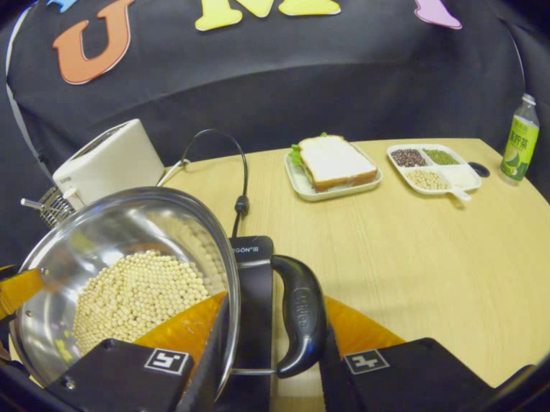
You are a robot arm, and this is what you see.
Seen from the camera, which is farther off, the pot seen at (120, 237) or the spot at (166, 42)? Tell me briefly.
The spot at (166, 42) is deeper.
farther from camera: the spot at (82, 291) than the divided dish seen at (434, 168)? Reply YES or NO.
NO
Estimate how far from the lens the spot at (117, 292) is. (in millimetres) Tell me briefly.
It's about 178 mm away.
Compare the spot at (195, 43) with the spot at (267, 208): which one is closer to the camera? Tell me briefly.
Going with the spot at (267, 208).
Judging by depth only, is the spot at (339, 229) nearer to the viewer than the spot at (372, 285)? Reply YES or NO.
NO
